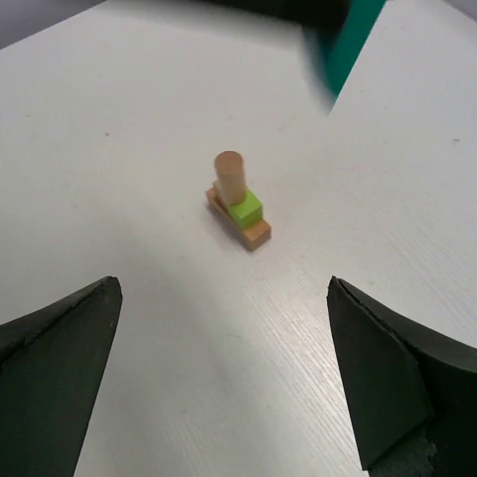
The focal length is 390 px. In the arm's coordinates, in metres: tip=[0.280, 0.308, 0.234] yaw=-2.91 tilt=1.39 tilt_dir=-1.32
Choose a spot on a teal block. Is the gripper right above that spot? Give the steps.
Teal block: pixel (349, 40)
Where the gripper would land: (251, 381)
Error right in the picture ≈ 0.039 m
Error up in the picture ≈ 0.036 m
Picture right, in the arm's axes = (cos(yaw), sin(yaw)) = (cos(-2.91), sin(-2.91)) = (-0.973, -0.230)
Picture up, in the arm's axes = (-sin(yaw), cos(yaw)) = (0.230, -0.973)
Move = error right × picture right + error up × picture up = 0.039 × (-0.973, -0.230) + 0.036 × (0.230, -0.973) = (-0.030, -0.044) m
Goal = tip + move = (0.280, 0.308) + (-0.030, -0.044) = (0.250, 0.264) m
Distance to move = √((-0.030)² + (-0.044)²) = 0.053 m
Lined up (within 0.02 m)? 0.053 ≥ 0.02, so no
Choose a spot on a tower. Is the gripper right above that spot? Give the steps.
Tower: pixel (239, 207)
Where the gripper would land: (251, 381)
Error right in the picture ≈ -0.008 m
Error up in the picture ≈ 0.146 m
Picture right, in the arm's axes = (cos(yaw), sin(yaw)) = (cos(-2.91), sin(-2.91)) = (-0.973, -0.230)
Picture up, in the arm's axes = (-sin(yaw), cos(yaw)) = (0.230, -0.973)
Move = error right × picture right + error up × picture up = -0.008 × (-0.973, -0.230) + 0.146 × (0.230, -0.973) = (0.041, -0.140) m
Goal = tip + move = (0.280, 0.308) + (0.041, -0.140) = (0.321, 0.168) m
Distance to move = √(0.041² + (-0.140)²) = 0.146 m
Lined up (within 0.02 m)? 0.146 ≥ 0.02, so no
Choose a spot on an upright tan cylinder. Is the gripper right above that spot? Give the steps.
Upright tan cylinder: pixel (231, 177)
Where the gripper would land: (251, 381)
Error right in the picture ≈ -0.012 m
Error up in the picture ≈ 0.146 m
Picture right, in the arm's axes = (cos(yaw), sin(yaw)) = (cos(-2.91), sin(-2.91)) = (-0.973, -0.230)
Picture up, in the arm's axes = (-sin(yaw), cos(yaw)) = (0.230, -0.973)
Move = error right × picture right + error up × picture up = -0.012 × (-0.973, -0.230) + 0.146 × (0.230, -0.973) = (0.045, -0.139) m
Goal = tip + move = (0.280, 0.308) + (0.045, -0.139) = (0.325, 0.169) m
Distance to move = √(0.045² + (-0.139)²) = 0.146 m
Lined up (within 0.02 m)? 0.146 ≥ 0.02, so no
